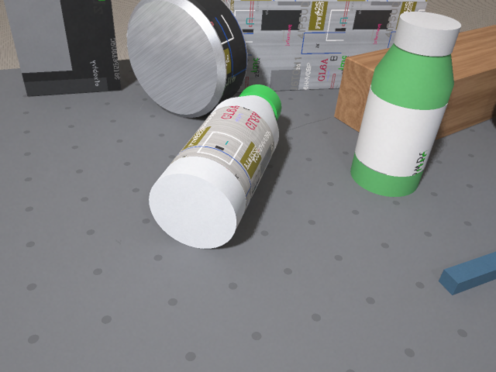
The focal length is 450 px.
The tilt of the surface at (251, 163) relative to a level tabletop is 58 deg.
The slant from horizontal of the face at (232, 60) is 80 deg.
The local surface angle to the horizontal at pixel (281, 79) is 90 deg.
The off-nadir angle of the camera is 53 deg.
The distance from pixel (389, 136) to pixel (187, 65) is 14 cm.
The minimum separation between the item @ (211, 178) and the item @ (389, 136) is 5 cm.
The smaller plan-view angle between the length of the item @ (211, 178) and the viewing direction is 14 deg.
